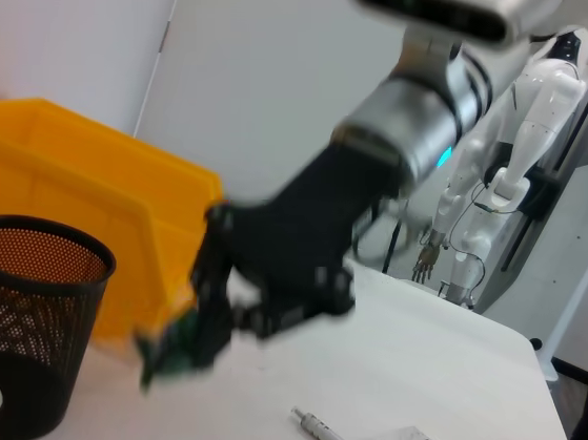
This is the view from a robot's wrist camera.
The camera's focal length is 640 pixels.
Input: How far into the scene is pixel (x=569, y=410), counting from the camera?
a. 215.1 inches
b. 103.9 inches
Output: b.
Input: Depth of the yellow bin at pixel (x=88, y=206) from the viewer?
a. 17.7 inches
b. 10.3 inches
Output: a.
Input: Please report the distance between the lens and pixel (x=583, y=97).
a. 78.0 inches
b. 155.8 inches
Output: a.
